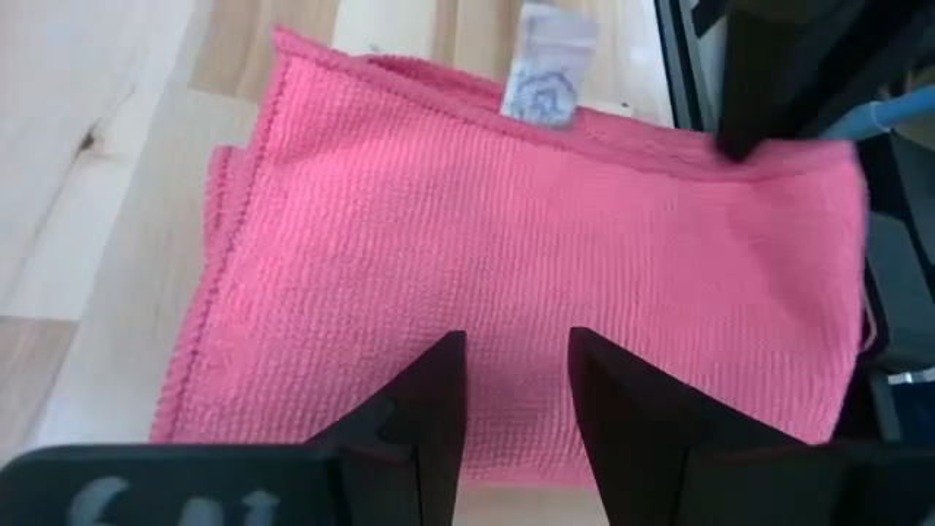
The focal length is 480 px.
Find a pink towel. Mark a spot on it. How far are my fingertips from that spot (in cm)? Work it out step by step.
Where the fingertips would meet: at (515, 351), depth ≈ 11.0 cm
Pink towel: at (417, 218), depth ≈ 11.3 cm
Ahead = object depth - fingertip depth = 11.3 - 11.0 = 0.3 cm
Right of the fingertips ≈ -2.3 cm
Down from the fingertips ≈ -3.1 cm
Straight-line distance = √(ahead² + right² + down²) = √(0.3² + (-2.3)² + (-3.1)²) = 3.9 cm
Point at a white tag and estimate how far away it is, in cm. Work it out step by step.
Position in the image: (557, 38)
Edge pixels: (513, 58), (583, 73)
Apparent size = √((583 - 513)² + (73 - 58)²) = 72 px
True size ≈ 2.0 cm
Distance from the camera = focal length · true size / apparent size = 480 · 2.0 / 72 = 13.3 cm
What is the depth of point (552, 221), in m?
0.12
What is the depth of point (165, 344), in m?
0.11
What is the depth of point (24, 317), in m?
0.11
